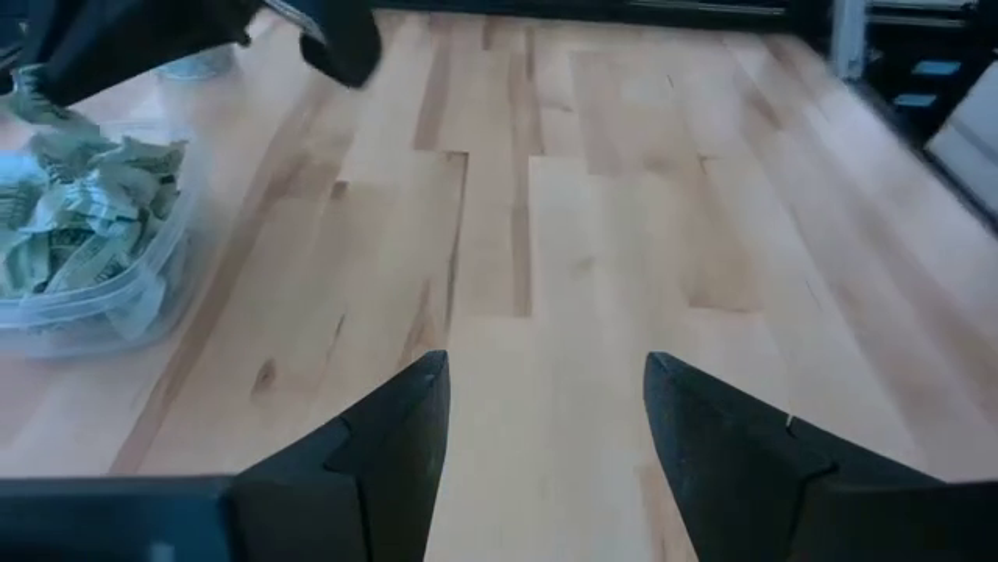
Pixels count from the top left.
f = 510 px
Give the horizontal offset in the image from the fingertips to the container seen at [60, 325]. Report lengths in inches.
left: 8.3 in
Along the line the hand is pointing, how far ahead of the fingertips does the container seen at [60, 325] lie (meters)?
around 0.108 m
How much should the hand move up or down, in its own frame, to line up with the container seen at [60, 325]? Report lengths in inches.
down: 1.5 in
